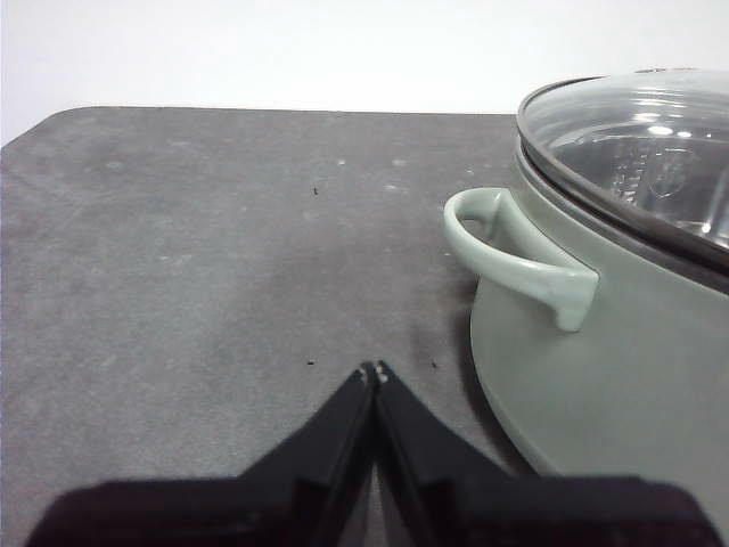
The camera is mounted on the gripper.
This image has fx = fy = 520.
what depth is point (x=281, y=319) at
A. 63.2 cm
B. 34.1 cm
B.
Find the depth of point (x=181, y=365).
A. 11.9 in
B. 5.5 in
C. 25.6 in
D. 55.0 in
A.
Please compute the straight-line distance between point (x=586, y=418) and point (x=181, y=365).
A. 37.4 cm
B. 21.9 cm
B.
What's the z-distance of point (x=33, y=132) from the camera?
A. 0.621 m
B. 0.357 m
A.
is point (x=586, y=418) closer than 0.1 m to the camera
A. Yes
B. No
B.
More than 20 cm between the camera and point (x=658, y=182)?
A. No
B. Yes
B.
